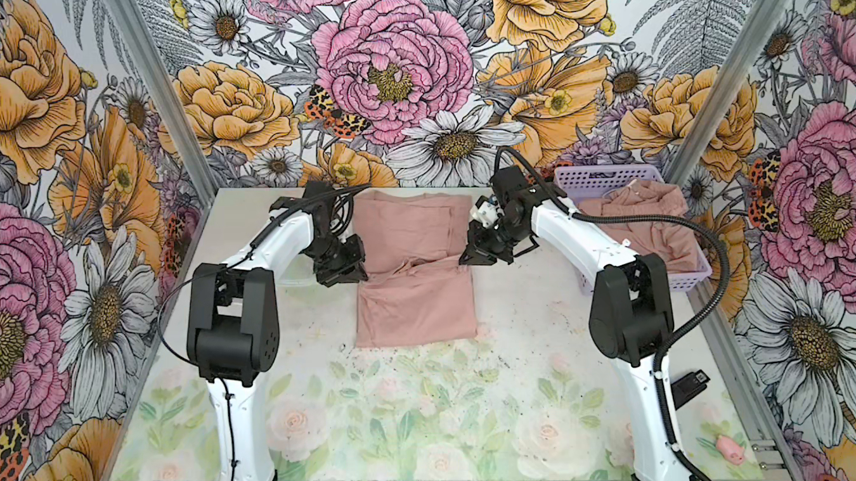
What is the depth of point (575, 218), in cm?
71.5
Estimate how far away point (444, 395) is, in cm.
90.1
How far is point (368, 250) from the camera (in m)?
1.112
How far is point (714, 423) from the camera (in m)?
0.868
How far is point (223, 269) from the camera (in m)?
0.579
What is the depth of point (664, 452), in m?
0.649
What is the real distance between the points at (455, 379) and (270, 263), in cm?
46.5
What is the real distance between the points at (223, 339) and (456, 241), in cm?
64.8
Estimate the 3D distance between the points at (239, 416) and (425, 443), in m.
0.370
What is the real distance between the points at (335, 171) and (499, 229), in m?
0.524
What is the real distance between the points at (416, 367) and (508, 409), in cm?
18.8
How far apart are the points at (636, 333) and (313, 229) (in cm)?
48.8
